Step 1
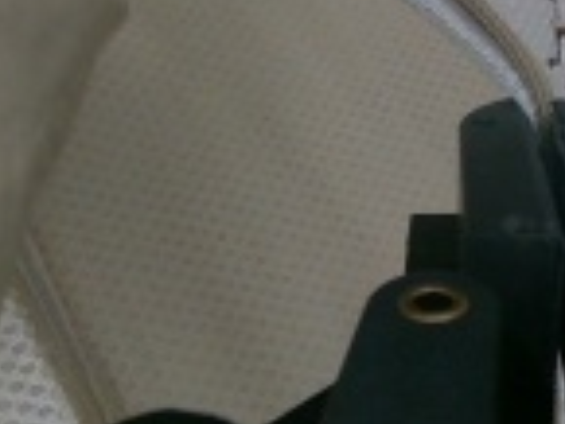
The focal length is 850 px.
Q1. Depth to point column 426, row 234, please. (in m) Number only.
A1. 0.092

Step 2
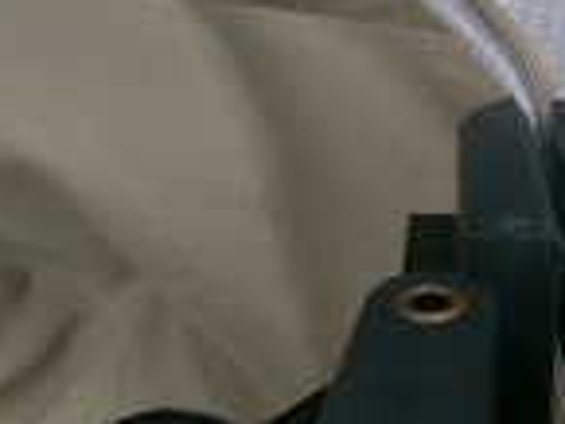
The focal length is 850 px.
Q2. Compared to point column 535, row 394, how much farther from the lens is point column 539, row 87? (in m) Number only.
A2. 0.036

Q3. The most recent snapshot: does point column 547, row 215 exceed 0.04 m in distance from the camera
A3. Yes

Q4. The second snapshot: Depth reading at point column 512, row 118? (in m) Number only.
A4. 0.106

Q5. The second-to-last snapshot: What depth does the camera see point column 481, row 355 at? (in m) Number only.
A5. 0.067

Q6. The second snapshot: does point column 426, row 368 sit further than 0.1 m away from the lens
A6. No

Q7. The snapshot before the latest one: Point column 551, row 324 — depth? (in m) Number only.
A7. 0.079

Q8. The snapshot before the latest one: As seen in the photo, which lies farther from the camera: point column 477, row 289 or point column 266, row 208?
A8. point column 266, row 208

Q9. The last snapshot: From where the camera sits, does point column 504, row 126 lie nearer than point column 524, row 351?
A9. No

